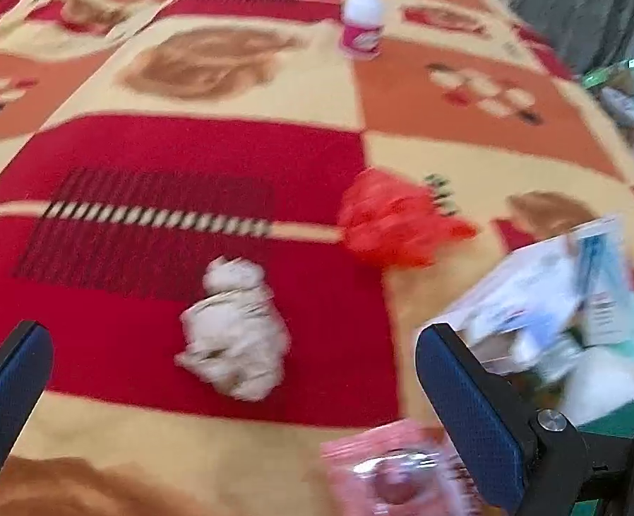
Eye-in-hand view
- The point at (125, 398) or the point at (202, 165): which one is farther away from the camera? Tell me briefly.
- Farther: the point at (202, 165)
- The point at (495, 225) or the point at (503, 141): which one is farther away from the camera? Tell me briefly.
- Farther: the point at (503, 141)
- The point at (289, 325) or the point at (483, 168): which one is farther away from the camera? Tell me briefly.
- Farther: the point at (483, 168)
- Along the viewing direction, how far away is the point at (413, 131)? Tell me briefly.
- 39.0 centimeters, roughly.
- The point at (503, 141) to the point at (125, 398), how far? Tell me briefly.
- About 40.4 centimeters, straight-line.
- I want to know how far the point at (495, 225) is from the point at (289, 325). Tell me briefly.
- Estimated: 19.0 centimeters.
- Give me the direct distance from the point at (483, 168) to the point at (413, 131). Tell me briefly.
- Close to 7.5 centimeters.
